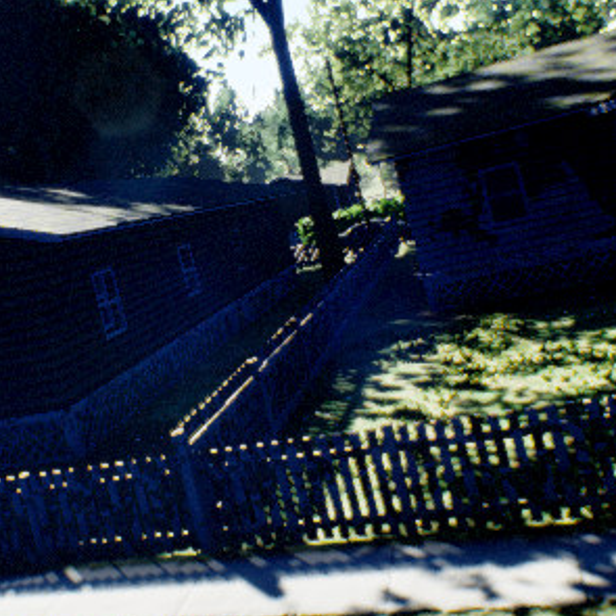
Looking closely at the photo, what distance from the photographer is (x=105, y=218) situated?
14.7m

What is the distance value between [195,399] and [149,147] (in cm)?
2367

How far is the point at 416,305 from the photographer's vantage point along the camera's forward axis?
68.9 feet

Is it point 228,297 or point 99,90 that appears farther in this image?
point 99,90

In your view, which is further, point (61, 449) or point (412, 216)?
point (412, 216)

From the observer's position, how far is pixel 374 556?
7.67m

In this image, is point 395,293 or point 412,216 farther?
point 395,293

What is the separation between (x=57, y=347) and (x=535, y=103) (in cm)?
1317

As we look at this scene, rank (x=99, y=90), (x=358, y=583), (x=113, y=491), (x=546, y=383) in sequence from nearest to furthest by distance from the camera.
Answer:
1. (x=358, y=583)
2. (x=113, y=491)
3. (x=546, y=383)
4. (x=99, y=90)

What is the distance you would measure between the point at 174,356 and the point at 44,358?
5.40 m

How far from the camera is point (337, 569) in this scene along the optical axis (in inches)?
299

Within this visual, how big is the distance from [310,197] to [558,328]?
14291 mm

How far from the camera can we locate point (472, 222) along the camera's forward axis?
18507mm

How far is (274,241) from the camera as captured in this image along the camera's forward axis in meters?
30.5

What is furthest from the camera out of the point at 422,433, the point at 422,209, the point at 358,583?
the point at 422,209

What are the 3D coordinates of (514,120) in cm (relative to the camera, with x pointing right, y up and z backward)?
(507, 475, -1674)

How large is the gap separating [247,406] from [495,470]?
3.83m

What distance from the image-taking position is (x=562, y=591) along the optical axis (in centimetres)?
648

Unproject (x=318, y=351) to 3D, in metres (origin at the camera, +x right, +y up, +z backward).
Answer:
(0.17, -0.93, -15.85)

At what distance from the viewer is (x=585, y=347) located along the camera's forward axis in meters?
13.3

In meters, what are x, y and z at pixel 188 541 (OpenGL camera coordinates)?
(-1.62, -3.03, -9.14)

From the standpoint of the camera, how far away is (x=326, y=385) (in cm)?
1481

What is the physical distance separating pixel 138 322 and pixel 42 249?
3931 millimetres
